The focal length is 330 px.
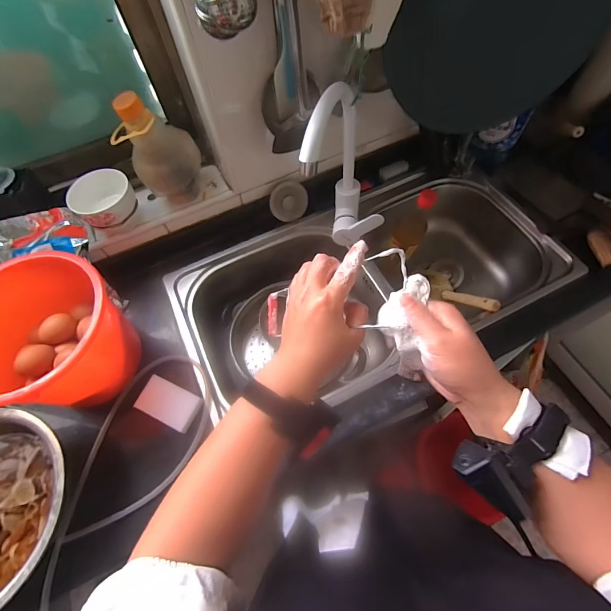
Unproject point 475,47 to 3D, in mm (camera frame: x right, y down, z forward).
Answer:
(246, -373, 484)

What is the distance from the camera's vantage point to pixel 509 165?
98.0 centimetres

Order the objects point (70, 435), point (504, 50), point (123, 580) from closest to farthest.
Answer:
point (123, 580) < point (504, 50) < point (70, 435)

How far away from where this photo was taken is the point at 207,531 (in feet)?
0.903

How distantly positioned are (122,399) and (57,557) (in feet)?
0.764

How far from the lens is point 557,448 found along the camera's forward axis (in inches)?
10.85

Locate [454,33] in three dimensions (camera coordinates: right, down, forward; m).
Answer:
(0.209, -0.381, 0.469)

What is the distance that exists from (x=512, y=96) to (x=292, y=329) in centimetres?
53.2

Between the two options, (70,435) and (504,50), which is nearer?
(504,50)

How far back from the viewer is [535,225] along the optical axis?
716 millimetres

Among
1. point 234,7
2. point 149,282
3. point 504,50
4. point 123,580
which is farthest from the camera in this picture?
point 149,282

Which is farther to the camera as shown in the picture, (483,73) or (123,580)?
(483,73)

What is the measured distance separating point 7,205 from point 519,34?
0.835 m

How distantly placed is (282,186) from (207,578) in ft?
2.192

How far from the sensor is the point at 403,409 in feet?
1.825

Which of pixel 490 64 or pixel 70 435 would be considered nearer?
pixel 490 64

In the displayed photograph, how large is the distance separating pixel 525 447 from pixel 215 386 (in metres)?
0.480

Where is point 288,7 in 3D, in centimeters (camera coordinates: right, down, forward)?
(-2.1, -36.7, 41.3)

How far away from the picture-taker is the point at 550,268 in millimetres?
685

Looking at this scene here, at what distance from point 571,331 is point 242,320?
1.352 meters

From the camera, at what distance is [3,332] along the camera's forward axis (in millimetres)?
527

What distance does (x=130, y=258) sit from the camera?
2.370 ft

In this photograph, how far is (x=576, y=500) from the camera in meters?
0.271
